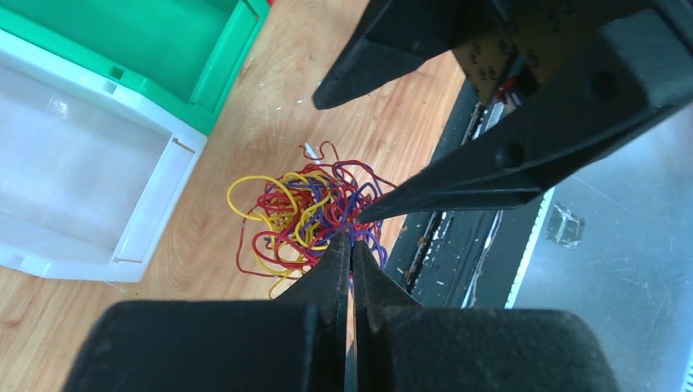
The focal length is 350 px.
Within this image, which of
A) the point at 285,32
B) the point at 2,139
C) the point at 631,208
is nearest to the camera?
the point at 2,139

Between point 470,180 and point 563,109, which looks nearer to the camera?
point 563,109

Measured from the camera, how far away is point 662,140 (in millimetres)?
498

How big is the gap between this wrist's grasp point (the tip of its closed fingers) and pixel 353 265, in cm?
3.9

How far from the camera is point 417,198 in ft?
0.467

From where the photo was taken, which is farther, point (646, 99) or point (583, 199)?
point (583, 199)

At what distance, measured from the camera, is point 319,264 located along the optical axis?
0.108m

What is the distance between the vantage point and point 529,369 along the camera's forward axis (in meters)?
0.031

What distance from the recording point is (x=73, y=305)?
0.268m

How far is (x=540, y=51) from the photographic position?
4.66 inches

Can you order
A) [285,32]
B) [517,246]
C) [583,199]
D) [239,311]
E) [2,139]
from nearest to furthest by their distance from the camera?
[239,311] → [2,139] → [285,32] → [517,246] → [583,199]

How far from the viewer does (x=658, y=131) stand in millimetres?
495

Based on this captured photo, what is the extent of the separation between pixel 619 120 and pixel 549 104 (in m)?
0.019

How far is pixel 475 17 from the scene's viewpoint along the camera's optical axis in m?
0.151

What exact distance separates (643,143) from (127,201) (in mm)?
625

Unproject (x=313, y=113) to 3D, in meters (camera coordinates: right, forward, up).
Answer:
(-0.037, 0.333, 0.081)

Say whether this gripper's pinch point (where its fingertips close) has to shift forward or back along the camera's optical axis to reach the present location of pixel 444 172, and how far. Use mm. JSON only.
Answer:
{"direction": "back", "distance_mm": 20}

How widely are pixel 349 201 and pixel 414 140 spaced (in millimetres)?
194

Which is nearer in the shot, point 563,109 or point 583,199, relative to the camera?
point 563,109

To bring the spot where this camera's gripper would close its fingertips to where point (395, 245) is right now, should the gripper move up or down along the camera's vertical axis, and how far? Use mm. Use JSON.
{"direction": "down", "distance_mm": 29}

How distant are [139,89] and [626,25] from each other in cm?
23.9

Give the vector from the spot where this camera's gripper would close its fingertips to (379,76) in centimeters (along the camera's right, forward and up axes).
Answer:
(1.4, 3.1, 8.2)

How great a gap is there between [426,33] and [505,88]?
0.045 metres

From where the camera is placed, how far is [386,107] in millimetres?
358

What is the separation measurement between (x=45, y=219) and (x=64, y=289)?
55 mm

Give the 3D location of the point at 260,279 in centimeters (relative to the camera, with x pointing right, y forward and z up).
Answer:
(-8.2, 31.4, -7.2)

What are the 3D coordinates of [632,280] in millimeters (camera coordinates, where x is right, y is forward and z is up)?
(377, 469, -109)
